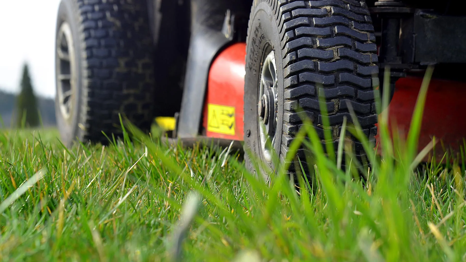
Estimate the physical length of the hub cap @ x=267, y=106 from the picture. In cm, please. Roughly 16.3 cm
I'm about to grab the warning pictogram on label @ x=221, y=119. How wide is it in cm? Roughly 6.3 cm
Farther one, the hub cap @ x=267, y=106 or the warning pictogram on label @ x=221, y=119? The warning pictogram on label
